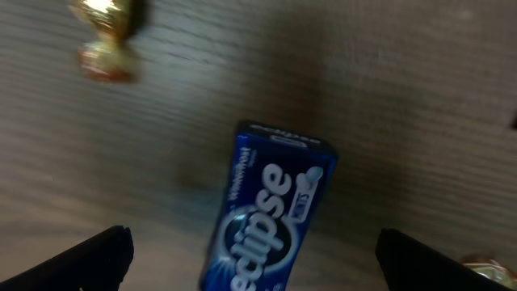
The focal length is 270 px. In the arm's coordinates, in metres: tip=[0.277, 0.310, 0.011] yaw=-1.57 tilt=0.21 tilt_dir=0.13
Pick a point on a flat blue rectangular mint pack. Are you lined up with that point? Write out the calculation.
Flat blue rectangular mint pack: at (271, 218)
Where the gripper would land: (257, 229)
Gap right in the picture ≈ 0.005 m
Gap up in the picture ≈ 0.005 m
Picture right, in the arm's axes = (cos(yaw), sin(yaw)) = (cos(-1.57), sin(-1.57)) = (0.001, -1.000)
Picture up, in the arm's axes = (-sin(yaw), cos(yaw)) = (1.000, 0.001)
Move = gap right · picture right + gap up · picture up = 0.005 · (0.001, -1.000) + 0.005 · (1.000, 0.001) = (0.005, -0.005) m
New position = tip + move = (0.277, 0.310) + (0.005, -0.005) = (0.282, 0.305) m
Length of the move = √(0.005² + (-0.005)²) = 0.007 m
Lined up (within 0.02 m)? 0.007 < 0.02, so yes
